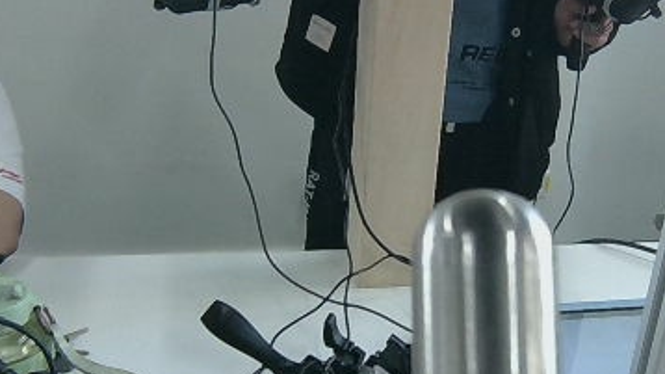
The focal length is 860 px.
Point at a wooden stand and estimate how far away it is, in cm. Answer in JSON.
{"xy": [405, 15], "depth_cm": 100.8}
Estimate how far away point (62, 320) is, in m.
1.02
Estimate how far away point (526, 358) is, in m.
0.10
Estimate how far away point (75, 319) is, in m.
1.02
